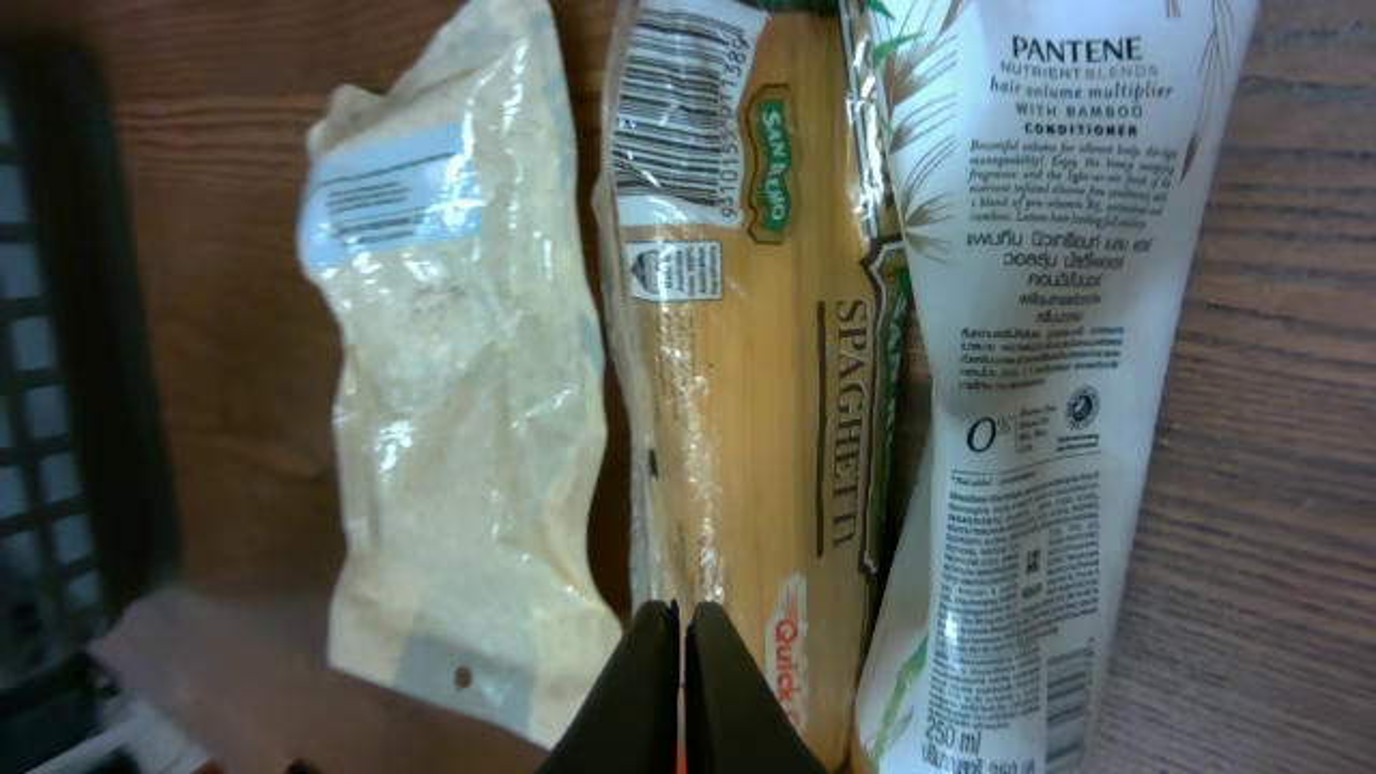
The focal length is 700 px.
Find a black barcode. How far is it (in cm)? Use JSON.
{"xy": [676, 147], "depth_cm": 13.1}
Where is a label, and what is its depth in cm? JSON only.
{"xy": [394, 196], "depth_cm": 21.7}
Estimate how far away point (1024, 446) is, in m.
0.12
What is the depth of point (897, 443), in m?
0.17
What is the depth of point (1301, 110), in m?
0.13
